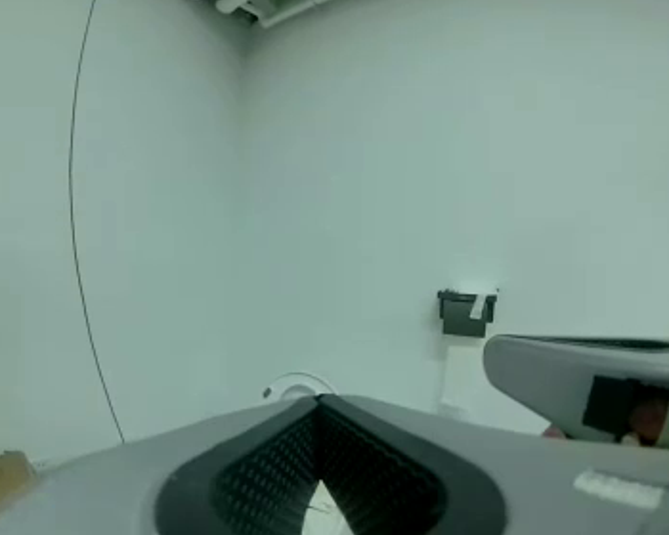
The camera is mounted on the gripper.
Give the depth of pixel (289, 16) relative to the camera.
Pixel (289, 16) lies at roughly 1219 mm from the camera.
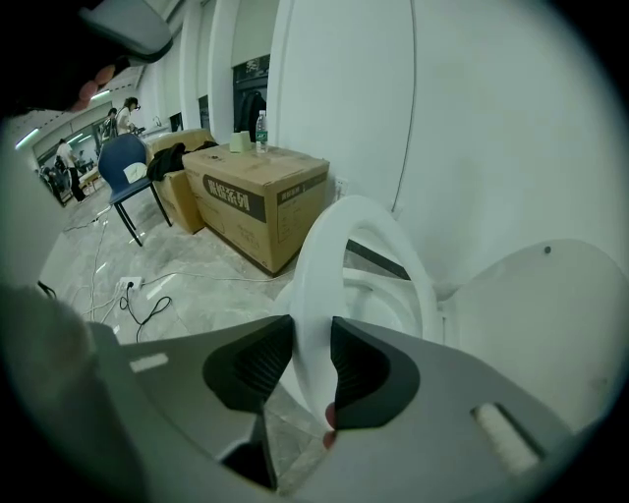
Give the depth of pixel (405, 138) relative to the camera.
Pixel (405, 138) lies at roughly 521 mm from the camera.
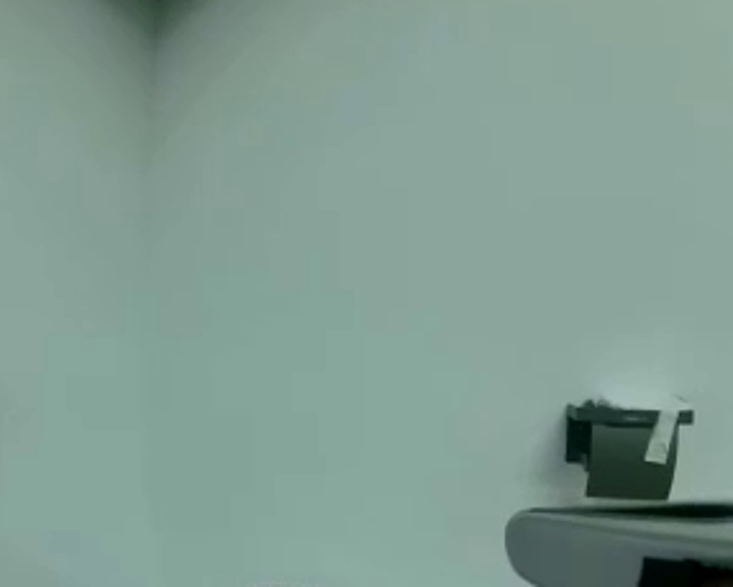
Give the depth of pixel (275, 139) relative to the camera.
Pixel (275, 139) lies at roughly 942 mm from the camera.
